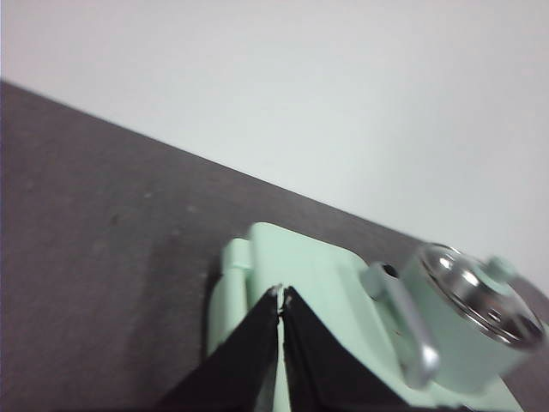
The steamer at column 468, row 330 lies at roughly 388 millimetres from the camera.
The depth of the spot at pixel column 407, row 144 minus the depth of the spot at pixel column 8, row 110 comes out to 224 millimetres.
The direct distance between the steamer at column 468, row 330 and the spot at pixel column 143, row 110 works out to 601 millimetres.
The distance between the lens and the spot at pixel column 430, row 128 is 785 millimetres.
Going straight from the spot at pixel column 105, row 336 to the spot at pixel column 407, row 84 covers 647 millimetres.
The spot at pixel column 407, row 84 sits 732 millimetres from the camera.
Measured from the camera, the spot at pixel column 105, row 336 is 347 millimetres away.
